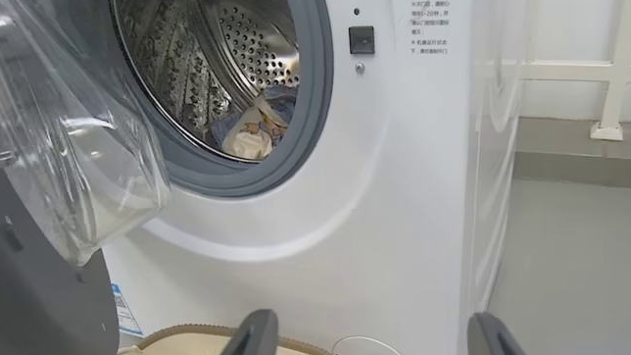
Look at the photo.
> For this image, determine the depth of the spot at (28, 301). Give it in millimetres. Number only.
260
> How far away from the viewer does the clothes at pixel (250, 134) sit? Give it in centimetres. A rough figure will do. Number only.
66
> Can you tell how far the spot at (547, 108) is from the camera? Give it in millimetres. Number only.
1180
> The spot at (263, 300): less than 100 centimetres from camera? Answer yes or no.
Yes.
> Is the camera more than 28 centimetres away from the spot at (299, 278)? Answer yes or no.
Yes.
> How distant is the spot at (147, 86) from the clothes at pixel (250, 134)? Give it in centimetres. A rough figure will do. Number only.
13
